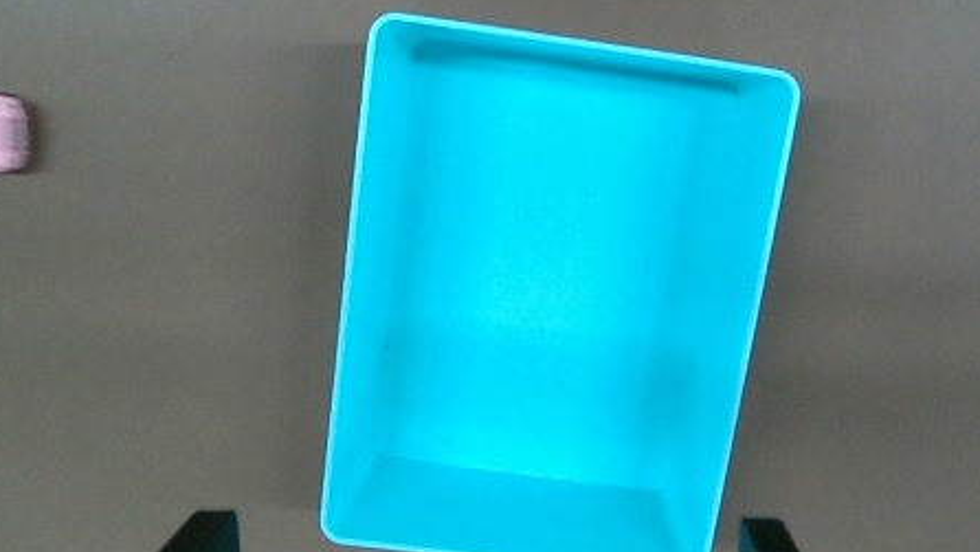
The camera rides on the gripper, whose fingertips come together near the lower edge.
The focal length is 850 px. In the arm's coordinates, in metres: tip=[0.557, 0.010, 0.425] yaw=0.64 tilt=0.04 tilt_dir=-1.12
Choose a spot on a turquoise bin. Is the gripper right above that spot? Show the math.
Turquoise bin: at (570, 199)
Where the gripper would land: (535, 216)
Error right in the image ≈ 0.023 m
Error up in the image ≈ 0.011 m
Image right, in the arm's axes = (cos(yaw), sin(yaw)) = (cos(0.64), sin(0.64)) = (0.802, 0.597)
Image up, in the arm's axes = (-sin(yaw), cos(yaw)) = (-0.597, 0.802)
Move = error right × image right + error up × image up = 0.023 × (0.802, 0.597) + 0.011 × (-0.597, 0.802) = (0.012, 0.023) m
New position = tip + move = (0.557, 0.010) + (0.012, 0.023) = (0.569, 0.033) m
Length of the move = √(0.012² + 0.023²) = 0.026 m
Lined up (within 0.02 m)? 0.026 ≥ 0.02, so no
